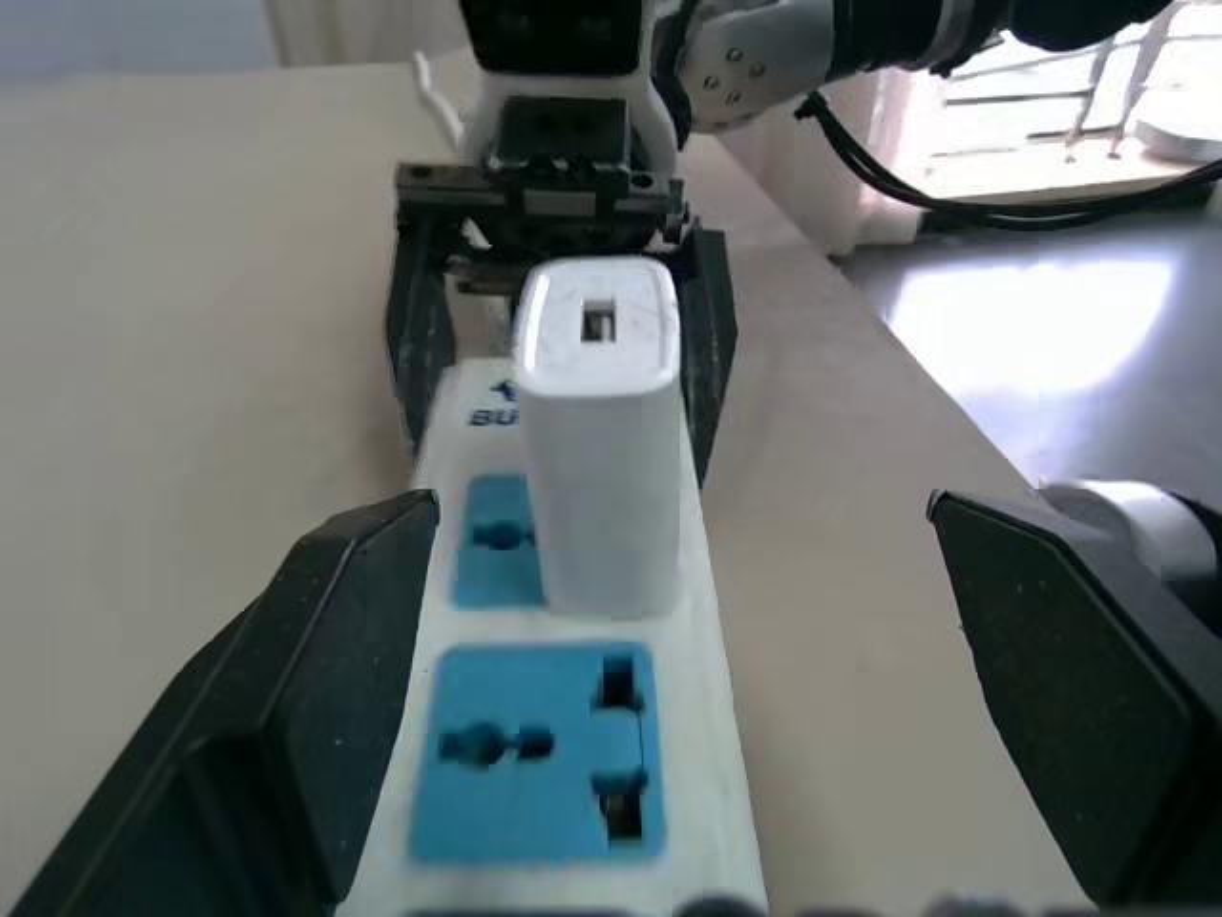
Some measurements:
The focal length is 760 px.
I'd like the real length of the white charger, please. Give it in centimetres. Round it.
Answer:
6
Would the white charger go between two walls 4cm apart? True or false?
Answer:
True
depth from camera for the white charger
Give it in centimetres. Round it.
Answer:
11
